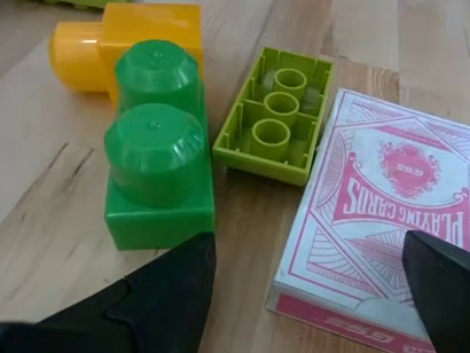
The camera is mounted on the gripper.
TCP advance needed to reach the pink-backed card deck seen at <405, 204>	0.4 in
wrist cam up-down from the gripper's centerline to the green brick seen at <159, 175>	up 0.9 in
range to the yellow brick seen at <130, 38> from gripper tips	3.8 in
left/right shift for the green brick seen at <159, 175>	left 1.7 in
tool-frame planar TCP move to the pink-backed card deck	right 1.1 in, up 0.4 in
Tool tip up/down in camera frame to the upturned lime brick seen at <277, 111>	up
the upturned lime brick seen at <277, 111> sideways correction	left 0.4 in
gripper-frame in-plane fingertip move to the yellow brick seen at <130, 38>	left 2.5 in, up 2.3 in
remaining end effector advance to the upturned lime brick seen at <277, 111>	1.6 in
